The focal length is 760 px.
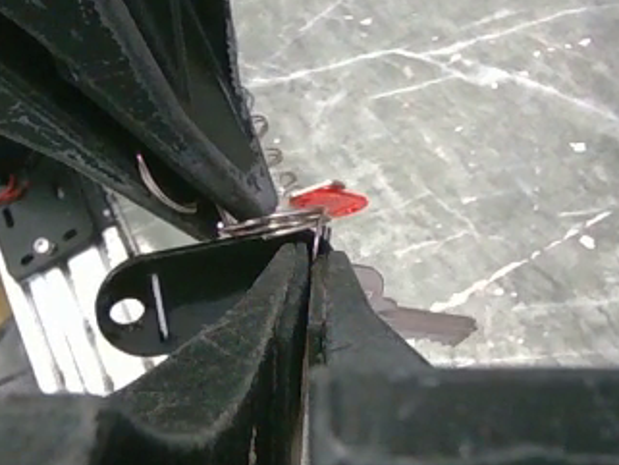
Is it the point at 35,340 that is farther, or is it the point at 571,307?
the point at 35,340

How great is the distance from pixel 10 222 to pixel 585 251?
388mm

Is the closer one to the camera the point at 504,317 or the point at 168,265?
the point at 168,265

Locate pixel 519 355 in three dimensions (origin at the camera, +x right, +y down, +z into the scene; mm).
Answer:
(123, 72, 446)

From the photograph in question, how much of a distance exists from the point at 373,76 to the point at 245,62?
0.092 metres

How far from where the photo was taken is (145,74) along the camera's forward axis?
12.1 cm

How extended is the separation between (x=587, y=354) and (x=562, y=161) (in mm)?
116

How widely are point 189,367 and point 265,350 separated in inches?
0.40

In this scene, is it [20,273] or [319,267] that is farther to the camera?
[20,273]

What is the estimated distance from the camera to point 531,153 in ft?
1.525

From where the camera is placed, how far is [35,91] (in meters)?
0.123

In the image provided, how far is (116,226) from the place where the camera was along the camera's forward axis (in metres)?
0.528

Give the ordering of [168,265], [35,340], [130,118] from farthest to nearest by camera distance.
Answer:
[35,340] > [168,265] > [130,118]

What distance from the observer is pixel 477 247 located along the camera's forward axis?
0.463 metres

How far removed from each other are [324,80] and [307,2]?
0.199 ft

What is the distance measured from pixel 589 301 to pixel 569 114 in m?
0.116

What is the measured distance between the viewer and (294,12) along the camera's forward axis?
523 mm

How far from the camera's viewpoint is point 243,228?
0.155 meters

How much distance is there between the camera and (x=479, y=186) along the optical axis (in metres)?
0.469

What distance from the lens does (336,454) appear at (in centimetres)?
4.1

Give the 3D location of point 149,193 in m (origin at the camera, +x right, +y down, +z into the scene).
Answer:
(-0.030, -0.008, 0.146)

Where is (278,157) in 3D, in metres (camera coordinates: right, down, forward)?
(-0.020, -0.051, 0.505)

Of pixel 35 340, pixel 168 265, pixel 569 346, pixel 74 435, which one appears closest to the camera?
pixel 74 435
